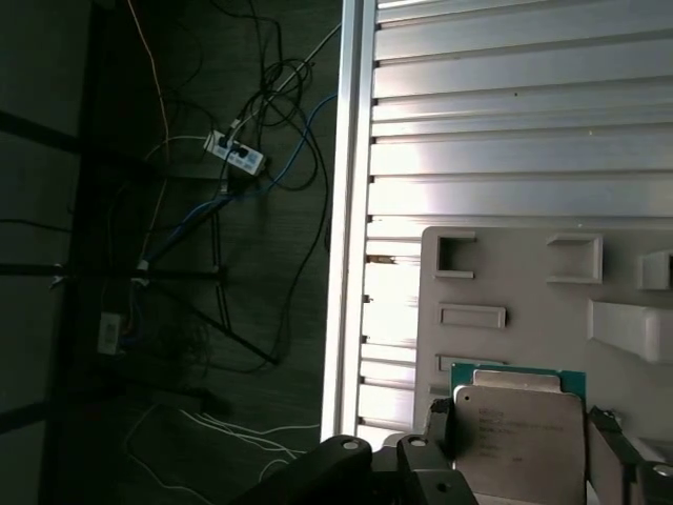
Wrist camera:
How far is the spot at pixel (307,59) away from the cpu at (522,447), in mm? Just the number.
1231
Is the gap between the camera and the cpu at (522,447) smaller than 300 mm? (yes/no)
Yes
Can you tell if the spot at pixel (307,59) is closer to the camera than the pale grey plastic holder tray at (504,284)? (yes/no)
No
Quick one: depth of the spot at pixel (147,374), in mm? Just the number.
1283
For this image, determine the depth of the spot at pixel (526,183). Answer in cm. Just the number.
35.7
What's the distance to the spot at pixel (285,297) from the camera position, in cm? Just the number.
115.7
